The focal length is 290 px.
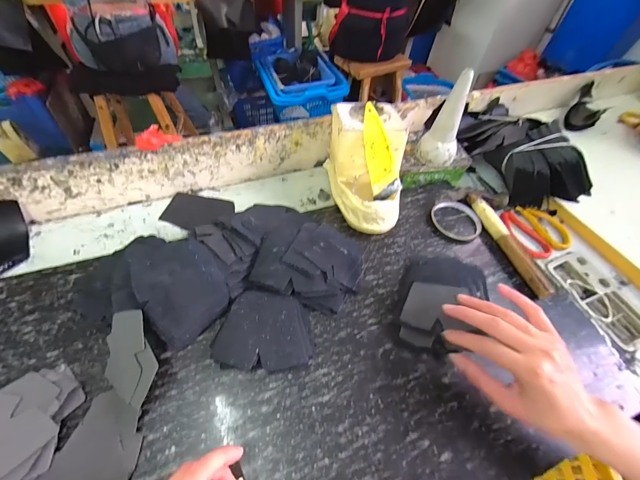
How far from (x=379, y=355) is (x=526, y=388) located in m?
0.141

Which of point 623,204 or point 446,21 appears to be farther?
point 446,21

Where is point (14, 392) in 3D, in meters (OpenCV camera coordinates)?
(-0.292, 0.146, 0.275)

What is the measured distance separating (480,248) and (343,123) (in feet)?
0.946

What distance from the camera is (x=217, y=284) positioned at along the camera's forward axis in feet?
1.110

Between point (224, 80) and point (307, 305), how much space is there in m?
2.017

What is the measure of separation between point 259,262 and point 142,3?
50.31 inches

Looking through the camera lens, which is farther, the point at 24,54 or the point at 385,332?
the point at 24,54

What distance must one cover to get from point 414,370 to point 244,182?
0.410m

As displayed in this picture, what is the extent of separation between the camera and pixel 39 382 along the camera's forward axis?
28.4 centimetres

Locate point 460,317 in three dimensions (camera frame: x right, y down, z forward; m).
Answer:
(0.148, 0.082, 0.304)

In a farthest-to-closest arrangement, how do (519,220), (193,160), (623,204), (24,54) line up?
(24,54) → (623,204) → (519,220) → (193,160)

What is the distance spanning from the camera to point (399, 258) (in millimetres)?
425

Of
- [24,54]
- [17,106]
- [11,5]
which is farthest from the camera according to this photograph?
[17,106]

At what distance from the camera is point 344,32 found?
4.783ft

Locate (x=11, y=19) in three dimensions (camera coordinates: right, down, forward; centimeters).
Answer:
(-113.4, -81.2, 105.9)

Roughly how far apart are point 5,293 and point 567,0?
3049mm

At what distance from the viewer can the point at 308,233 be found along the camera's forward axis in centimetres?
38.6

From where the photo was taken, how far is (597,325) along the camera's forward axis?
40.9cm

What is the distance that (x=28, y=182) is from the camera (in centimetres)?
39.7

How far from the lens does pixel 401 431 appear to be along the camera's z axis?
0.299m

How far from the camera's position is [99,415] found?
0.281 m
